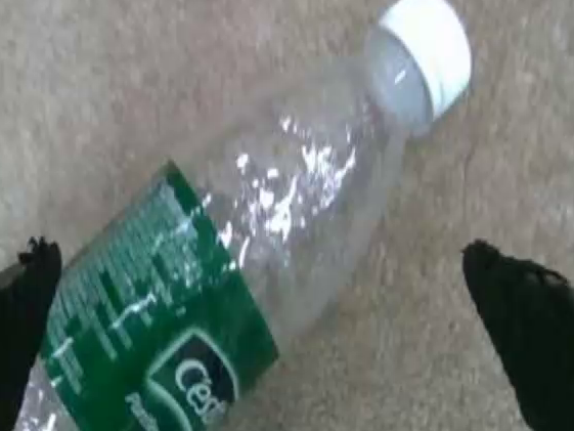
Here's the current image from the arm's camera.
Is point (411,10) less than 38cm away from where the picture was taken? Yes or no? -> Yes.
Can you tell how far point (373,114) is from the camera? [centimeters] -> Approximately 15.7cm.
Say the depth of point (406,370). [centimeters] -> Approximately 18.0cm.
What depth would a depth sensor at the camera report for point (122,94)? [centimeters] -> Approximately 19.8cm.
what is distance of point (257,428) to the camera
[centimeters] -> Approximately 17.4cm.
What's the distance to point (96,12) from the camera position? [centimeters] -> Approximately 20.5cm.
